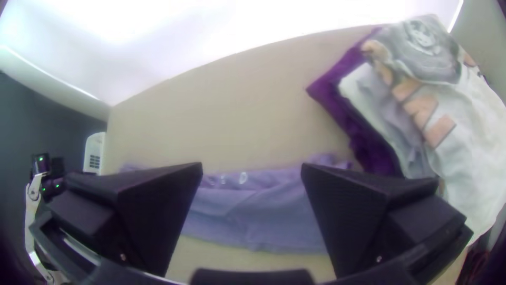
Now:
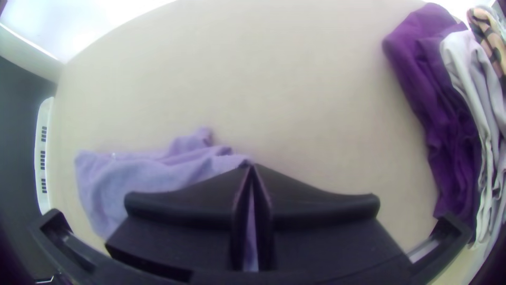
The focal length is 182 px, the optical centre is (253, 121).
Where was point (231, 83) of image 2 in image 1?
[231, 124]
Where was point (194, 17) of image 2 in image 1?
[208, 81]
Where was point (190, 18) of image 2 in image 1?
[206, 82]
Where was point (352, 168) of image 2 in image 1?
[295, 164]
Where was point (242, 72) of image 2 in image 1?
[236, 117]
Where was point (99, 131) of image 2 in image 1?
[155, 154]
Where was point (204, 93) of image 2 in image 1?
[218, 130]
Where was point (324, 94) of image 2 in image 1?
[278, 125]
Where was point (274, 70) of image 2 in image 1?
[252, 114]
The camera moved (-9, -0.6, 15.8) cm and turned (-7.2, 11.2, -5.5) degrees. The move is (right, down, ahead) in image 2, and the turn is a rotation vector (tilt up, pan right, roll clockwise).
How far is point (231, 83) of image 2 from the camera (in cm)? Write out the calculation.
Match in image 1: (231, 124)
Lens distortion: small
With the camera's turn undone = (231, 124) rotated by (7.2, -11.2, 5.5) degrees = (194, 97)
Disparity in x = 194 − 231 = -37 px
Pixels from centre = 194 − 253 = -59 px
Depth = (focal length × move right − pixels from centre × move ahead) / disparity = (182 × (-9) − (-59) × 15.8) / (-37) = (-1638 − (-932.2)) / (-37) = -705.8 / (-37) = 19.1 cm
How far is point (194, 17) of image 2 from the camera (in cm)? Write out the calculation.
Match in image 1: (208, 81)
Lens distortion: too large to triangulate
Estimated depth ≈ 23.0 cm
